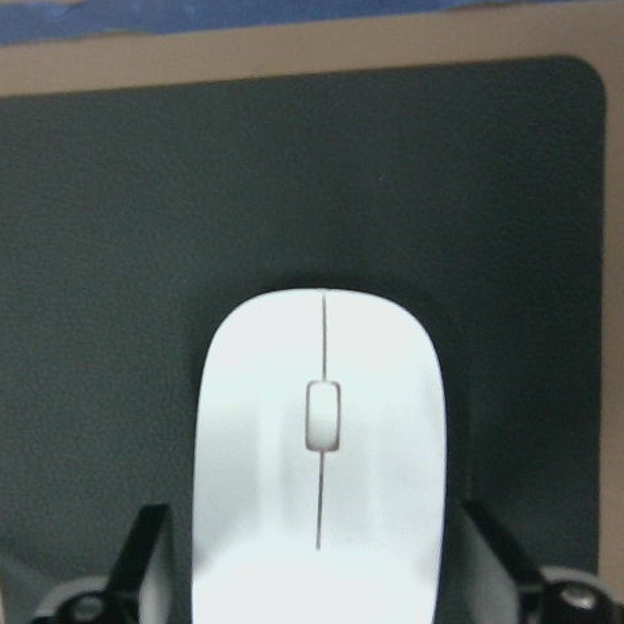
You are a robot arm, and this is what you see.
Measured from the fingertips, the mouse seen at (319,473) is 27 mm away.
